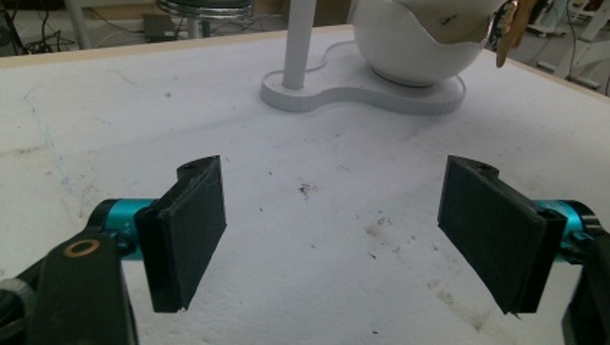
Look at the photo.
- Not the pixel distance, the real one: how far is pixel 456,55 from the white bowl at pixel 410,46, in cm? Roughly is fine. Don't use digits.
- Four centimetres
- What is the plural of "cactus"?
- Cacti or cactuses
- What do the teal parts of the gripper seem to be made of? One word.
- Metal
- Give me the range from the camera to pixel 429,266. Report lengths in cm. Roughly is fine. Don't use digits.
- Eighteen centimetres
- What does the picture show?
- Two black gripper fingers are held open over a scuffed white tabletop, with a rounded white object and a white stand behind them.
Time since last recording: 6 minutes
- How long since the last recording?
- It has been 6 minutes since the last recording.
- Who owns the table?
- Can't tell from the photo
- Distance between pixel 373,66 and pixel 30,181 please
Report lengths in cm. Roughly is fine. Don't use digits.
- Thirty centimetres
